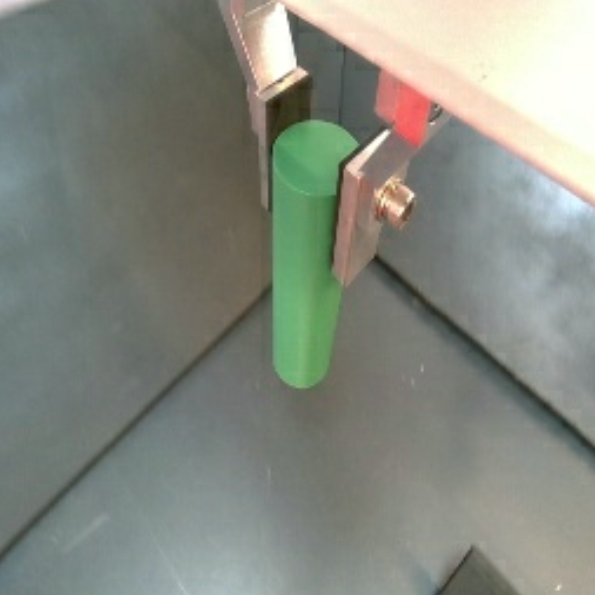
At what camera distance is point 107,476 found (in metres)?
0.257

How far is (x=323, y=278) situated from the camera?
0.487ft

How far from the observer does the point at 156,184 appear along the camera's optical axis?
26.9 centimetres

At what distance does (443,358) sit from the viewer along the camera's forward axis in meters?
0.308

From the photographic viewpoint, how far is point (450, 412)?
28.6 cm

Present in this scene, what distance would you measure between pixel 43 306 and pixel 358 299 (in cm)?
24.1

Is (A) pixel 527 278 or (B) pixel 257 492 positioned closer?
(B) pixel 257 492

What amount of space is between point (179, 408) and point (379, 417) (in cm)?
15.4

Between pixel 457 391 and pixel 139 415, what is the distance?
0.809 feet

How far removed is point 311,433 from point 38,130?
23.9 centimetres

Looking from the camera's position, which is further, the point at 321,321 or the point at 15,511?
the point at 15,511

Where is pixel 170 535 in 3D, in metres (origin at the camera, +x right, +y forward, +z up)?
(-0.084, 0.241, -0.118)

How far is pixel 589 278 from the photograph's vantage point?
0.270 m

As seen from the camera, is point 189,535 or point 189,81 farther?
point 189,81

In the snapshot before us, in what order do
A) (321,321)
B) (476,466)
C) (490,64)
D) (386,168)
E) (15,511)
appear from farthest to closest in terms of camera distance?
(476,466) → (15,511) → (321,321) → (386,168) → (490,64)

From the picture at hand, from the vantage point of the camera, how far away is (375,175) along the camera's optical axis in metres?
0.112

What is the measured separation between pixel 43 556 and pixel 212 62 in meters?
0.288

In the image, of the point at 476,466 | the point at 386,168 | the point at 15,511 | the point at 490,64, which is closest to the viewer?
the point at 490,64

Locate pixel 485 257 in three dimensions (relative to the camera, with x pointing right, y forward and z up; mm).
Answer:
(153, 301, 24)

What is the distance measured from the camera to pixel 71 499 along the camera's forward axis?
24.9cm

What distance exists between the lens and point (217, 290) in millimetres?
301

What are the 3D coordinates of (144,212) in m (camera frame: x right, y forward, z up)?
(-0.111, 0.266, 0.046)

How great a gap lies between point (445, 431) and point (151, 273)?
238 millimetres
